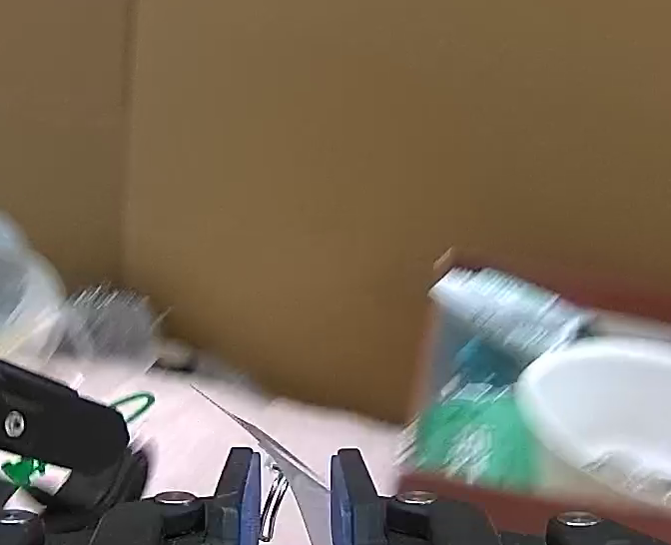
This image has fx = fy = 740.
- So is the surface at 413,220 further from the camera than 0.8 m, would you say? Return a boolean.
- False
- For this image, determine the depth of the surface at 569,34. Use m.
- 0.353 m, roughly.
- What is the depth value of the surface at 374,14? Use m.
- 0.376 m from the camera.
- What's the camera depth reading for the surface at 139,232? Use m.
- 0.454 m or so.
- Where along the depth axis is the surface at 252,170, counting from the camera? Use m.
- That's 0.421 m.
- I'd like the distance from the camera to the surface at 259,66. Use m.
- Depth: 0.402 m.
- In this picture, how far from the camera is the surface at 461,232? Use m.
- The camera is 0.399 m from the surface at 461,232.
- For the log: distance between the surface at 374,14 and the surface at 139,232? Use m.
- roughly 0.196 m
